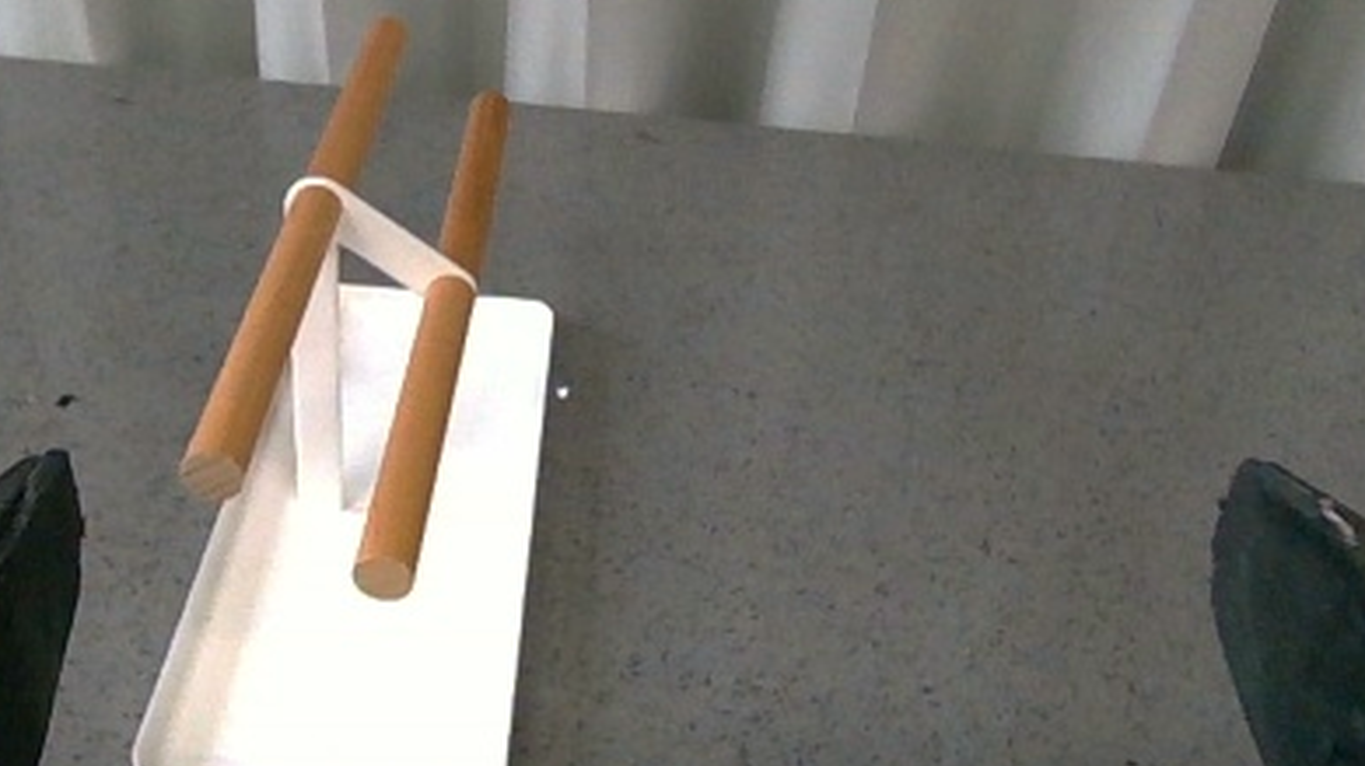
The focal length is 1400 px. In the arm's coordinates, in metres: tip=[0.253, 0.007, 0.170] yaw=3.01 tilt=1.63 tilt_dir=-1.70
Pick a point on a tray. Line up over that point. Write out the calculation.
Tray: at (264, 722)
Spot straight below the gripper: below the image
Offset right in the image ≈ -0.071 m
Offset up in the image ≈ 0.219 m
Image right, in the arm's axes = (cos(yaw), sin(yaw)) = (cos(3.01), sin(3.01)) = (-0.991, 0.131)
Image up, in the arm's axes = (-sin(yaw), cos(yaw)) = (-0.131, -0.991)
Move = offset right * image right + offset up * image up = -0.071 * (-0.991, 0.131) + 0.219 * (-0.131, -0.991) = (0.042, -0.226) m
New position = tip + move = (0.253, 0.007) + (0.042, -0.226) = (0.295, -0.219) m
Distance to move = sqrt(0.042^2 + (-0.226)^2) = 0.230 m
Lined up to begin with (within 0.02 m)? 0.230 >= 0.02, so no
